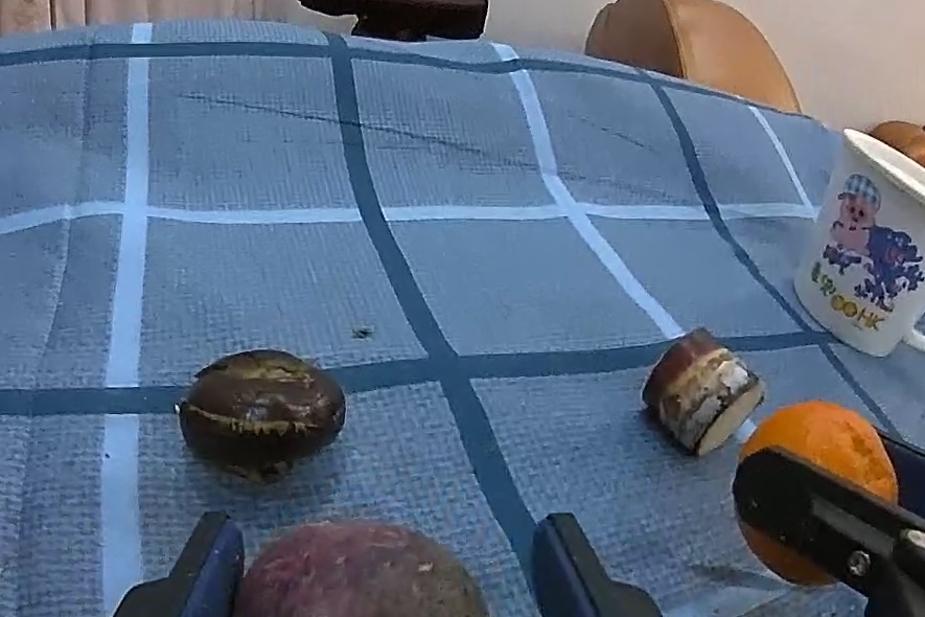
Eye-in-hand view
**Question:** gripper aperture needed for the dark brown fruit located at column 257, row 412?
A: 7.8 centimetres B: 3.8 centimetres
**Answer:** B

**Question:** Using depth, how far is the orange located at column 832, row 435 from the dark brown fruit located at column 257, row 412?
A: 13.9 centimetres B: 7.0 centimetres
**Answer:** A

